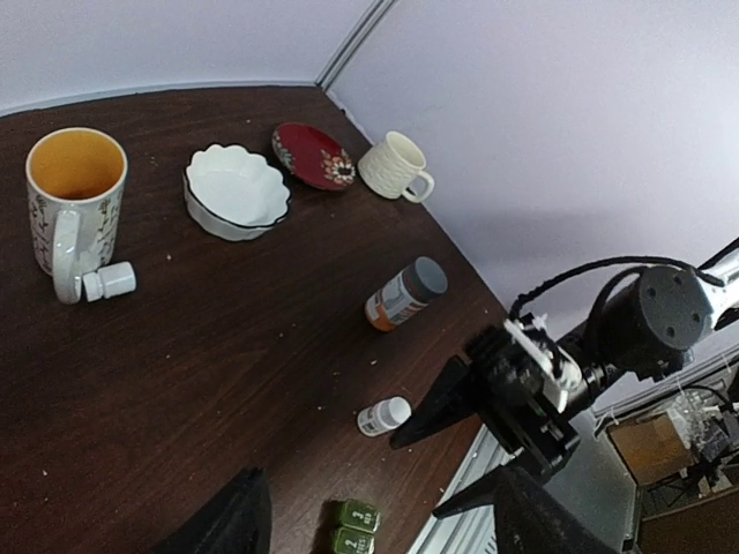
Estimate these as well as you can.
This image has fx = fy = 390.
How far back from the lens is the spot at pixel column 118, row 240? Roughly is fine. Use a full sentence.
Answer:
The spot at pixel column 118, row 240 has a depth from the camera of 35 centimeters.
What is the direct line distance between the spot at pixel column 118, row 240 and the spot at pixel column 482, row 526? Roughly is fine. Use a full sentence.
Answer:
From the spot at pixel column 118, row 240 to the spot at pixel column 482, row 526 it is 56 centimeters.
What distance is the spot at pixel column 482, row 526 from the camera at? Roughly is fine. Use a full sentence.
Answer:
From the lens, the spot at pixel column 482, row 526 is about 43 centimeters away.
